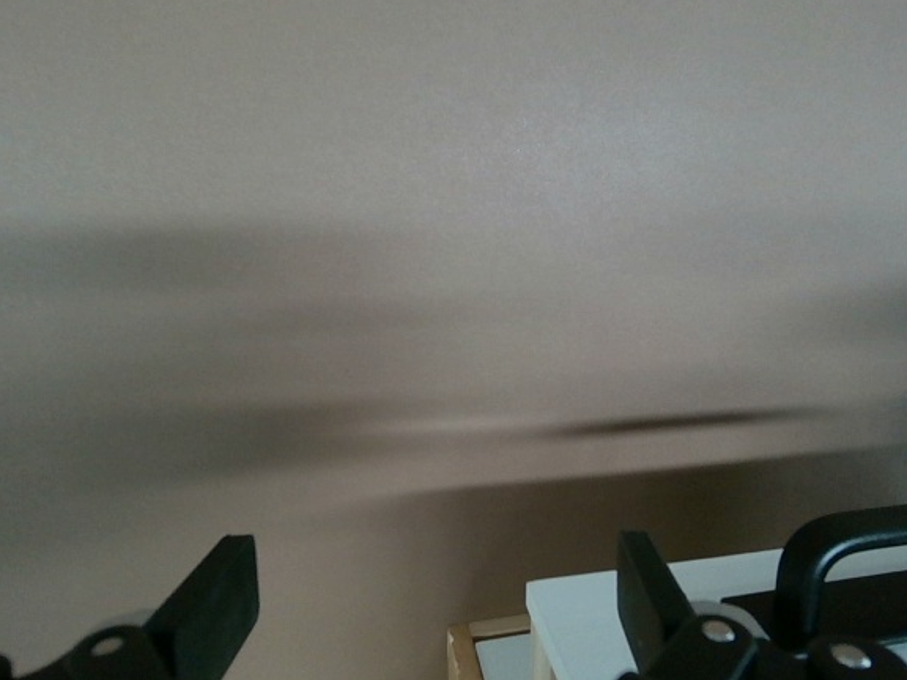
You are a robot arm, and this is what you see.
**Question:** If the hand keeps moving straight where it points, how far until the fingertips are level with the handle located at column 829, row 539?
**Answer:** That'd be 3.5 cm.

